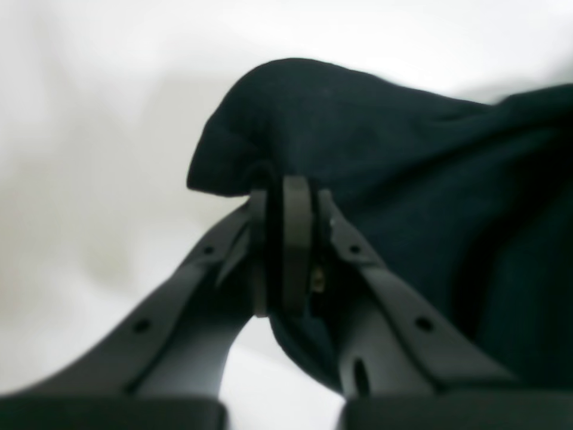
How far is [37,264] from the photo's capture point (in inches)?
6.79

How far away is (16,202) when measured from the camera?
0.178 m

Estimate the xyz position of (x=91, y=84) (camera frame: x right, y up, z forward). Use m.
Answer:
(-0.119, 0.079, 0.197)

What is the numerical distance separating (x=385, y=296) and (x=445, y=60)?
0.727 ft

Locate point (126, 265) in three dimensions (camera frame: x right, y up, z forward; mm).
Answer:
(-88, -28, 177)

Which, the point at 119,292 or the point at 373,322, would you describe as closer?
the point at 373,322

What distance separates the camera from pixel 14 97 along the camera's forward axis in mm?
190

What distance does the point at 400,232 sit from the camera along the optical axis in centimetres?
18.5

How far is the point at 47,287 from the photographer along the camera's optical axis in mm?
171

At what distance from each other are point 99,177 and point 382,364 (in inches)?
7.17

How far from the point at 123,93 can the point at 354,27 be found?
0.160 meters

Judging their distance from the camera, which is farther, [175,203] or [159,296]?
[175,203]

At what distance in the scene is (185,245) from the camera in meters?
0.183

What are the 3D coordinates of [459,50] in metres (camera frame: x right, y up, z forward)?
(0.123, 0.117, 0.231)

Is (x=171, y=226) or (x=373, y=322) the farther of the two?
(x=171, y=226)

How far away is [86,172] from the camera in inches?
7.30

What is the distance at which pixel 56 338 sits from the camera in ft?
0.546

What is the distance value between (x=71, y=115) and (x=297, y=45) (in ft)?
0.485

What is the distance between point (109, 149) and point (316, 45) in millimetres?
149

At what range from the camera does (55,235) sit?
0.177 meters

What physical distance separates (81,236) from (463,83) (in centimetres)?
26.0
